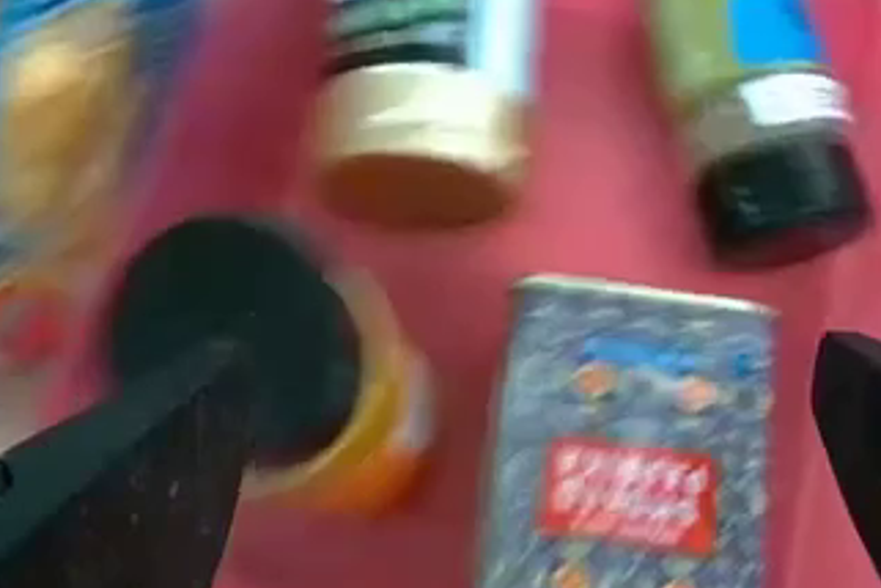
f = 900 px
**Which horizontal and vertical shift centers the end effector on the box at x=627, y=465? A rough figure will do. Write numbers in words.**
Right: two centimetres, then down: six centimetres.

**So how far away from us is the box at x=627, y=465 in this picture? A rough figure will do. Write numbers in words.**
Twenty centimetres.

